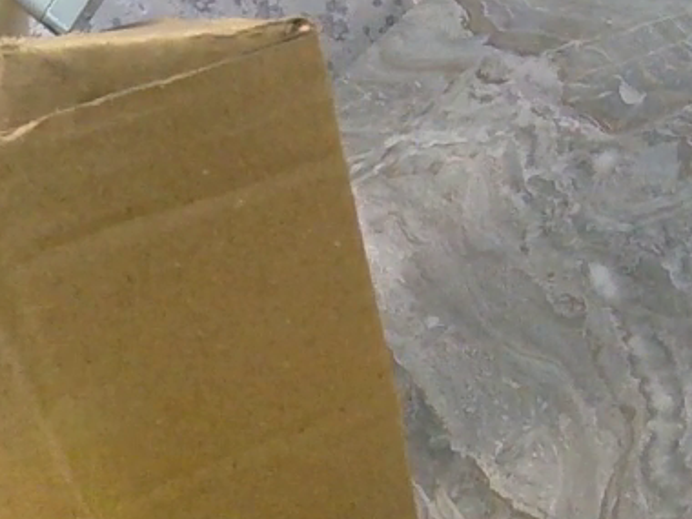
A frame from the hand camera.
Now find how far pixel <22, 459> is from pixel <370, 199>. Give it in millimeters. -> ~571 millimeters.
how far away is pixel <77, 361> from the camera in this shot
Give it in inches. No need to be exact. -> ~3 inches.
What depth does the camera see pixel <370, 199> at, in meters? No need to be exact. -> ~0.64 meters.
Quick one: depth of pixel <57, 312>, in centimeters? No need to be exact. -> ~8 centimeters.
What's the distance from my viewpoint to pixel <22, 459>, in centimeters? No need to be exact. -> ~8 centimeters.
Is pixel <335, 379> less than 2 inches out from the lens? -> Nope.
